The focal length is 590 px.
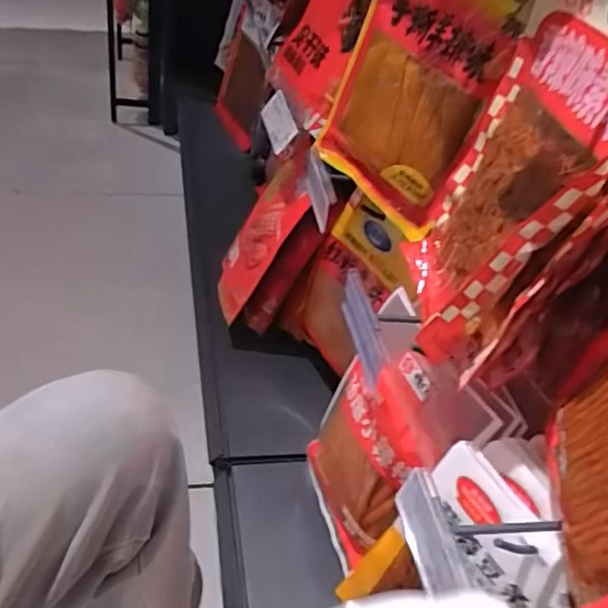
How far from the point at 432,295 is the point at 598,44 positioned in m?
0.208

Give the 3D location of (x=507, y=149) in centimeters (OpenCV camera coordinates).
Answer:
(14.0, -10.8, 43.4)

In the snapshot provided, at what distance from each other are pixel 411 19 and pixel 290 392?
467 millimetres

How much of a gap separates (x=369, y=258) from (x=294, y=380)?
0.737ft

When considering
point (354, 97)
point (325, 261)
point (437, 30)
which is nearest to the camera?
point (437, 30)

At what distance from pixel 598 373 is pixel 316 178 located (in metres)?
0.329

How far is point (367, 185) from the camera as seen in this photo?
613 mm

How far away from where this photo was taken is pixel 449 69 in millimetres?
534

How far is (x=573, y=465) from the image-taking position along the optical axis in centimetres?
36.8

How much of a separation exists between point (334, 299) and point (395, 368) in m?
0.209

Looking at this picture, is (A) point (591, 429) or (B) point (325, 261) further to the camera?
(B) point (325, 261)

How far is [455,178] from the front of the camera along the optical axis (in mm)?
494

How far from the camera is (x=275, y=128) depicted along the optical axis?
0.720 meters

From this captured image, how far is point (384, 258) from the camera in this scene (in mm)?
666

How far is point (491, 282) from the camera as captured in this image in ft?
1.303

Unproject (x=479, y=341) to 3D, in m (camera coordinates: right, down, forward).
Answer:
(0.124, 0.027, 0.443)

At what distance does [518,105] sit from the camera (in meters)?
0.444

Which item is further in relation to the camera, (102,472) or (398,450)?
(398,450)

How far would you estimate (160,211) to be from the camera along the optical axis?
1.419 metres

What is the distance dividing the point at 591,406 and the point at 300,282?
18.42 inches

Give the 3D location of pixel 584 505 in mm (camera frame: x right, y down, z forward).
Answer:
(152, 111, 342)

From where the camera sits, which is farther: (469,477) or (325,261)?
(325,261)

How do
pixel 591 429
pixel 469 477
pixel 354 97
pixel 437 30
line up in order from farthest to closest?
pixel 354 97, pixel 437 30, pixel 469 477, pixel 591 429
